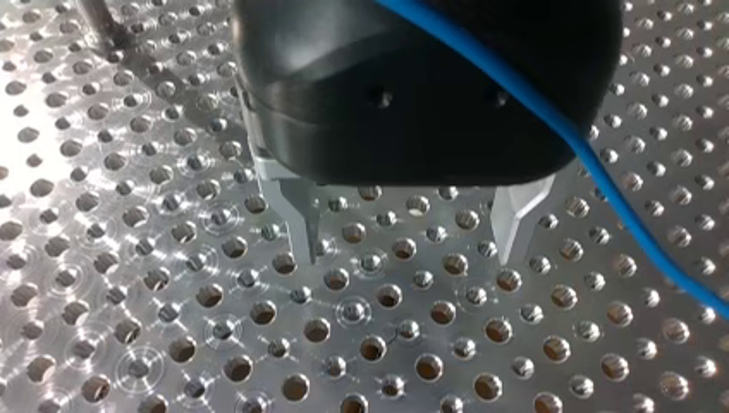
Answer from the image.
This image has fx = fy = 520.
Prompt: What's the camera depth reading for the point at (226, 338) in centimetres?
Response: roughly 17.9 cm

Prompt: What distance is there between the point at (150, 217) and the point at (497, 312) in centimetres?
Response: roughly 13.5 cm

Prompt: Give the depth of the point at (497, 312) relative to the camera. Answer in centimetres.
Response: roughly 18.8 cm

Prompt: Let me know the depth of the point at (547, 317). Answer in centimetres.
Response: roughly 18.8 cm

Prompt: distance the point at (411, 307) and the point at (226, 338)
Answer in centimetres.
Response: roughly 6.5 cm

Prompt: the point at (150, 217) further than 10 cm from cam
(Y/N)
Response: Y

